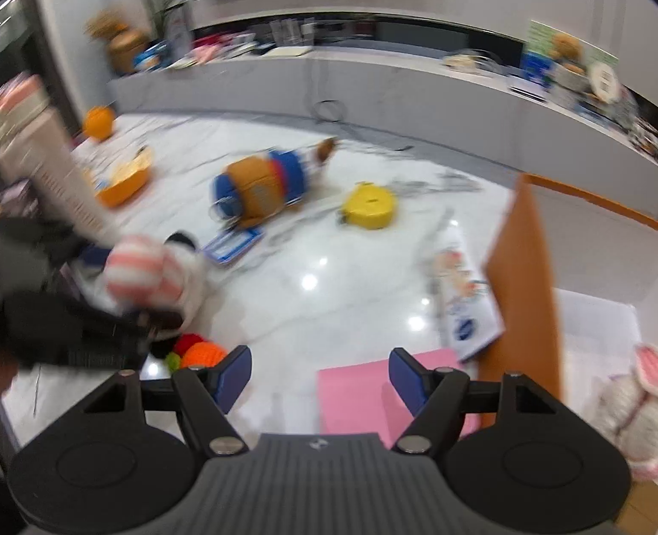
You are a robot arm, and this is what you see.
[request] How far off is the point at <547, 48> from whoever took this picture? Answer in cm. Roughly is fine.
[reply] Roughly 80 cm.
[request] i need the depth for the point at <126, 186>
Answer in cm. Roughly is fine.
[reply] Roughly 38 cm.
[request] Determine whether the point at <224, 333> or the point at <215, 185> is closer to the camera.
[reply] The point at <224, 333>.
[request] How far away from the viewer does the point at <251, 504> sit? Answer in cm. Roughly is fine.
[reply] Roughly 4 cm.
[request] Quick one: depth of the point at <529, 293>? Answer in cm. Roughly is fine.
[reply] Roughly 16 cm.
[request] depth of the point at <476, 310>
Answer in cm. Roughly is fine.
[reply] Roughly 21 cm.
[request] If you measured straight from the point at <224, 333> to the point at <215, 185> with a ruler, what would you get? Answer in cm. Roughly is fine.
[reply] Roughly 15 cm.
